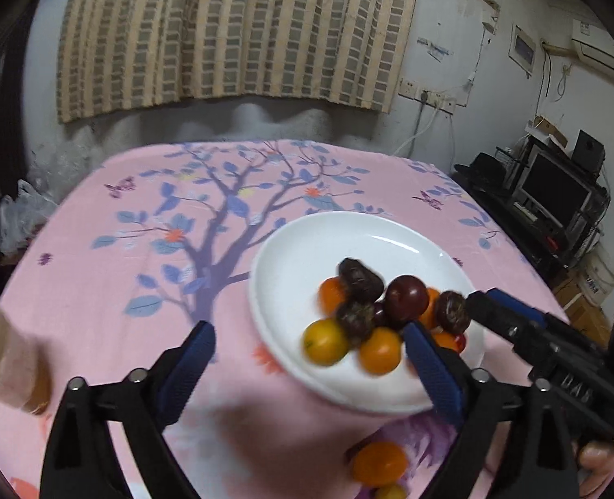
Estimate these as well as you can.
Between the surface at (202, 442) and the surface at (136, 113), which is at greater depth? The surface at (136, 113) is the more distant one.
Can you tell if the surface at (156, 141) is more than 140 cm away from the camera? no
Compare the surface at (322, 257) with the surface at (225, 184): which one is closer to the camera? I'd say the surface at (322, 257).
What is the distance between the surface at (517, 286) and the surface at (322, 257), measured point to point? Best guess: 33.2 cm.
